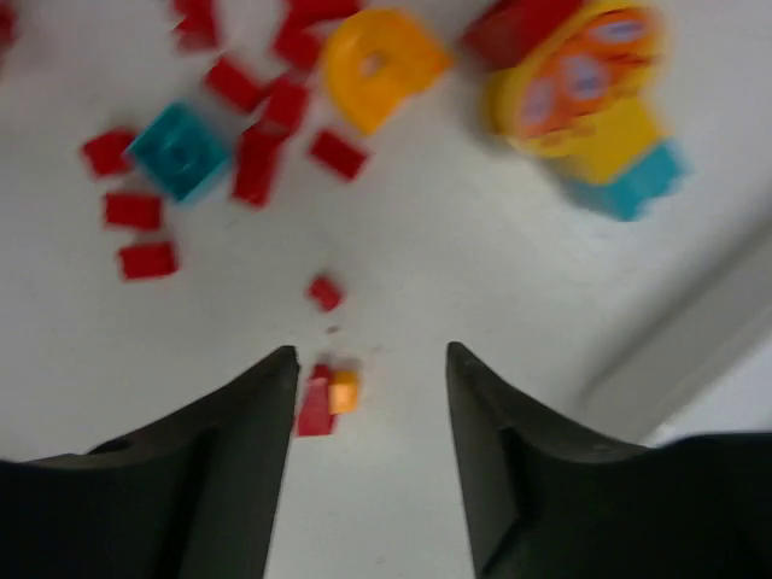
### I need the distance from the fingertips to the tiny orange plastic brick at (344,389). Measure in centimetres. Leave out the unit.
9.0

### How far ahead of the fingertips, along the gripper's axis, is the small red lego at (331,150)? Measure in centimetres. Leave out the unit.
10.0

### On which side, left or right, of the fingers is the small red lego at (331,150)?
left

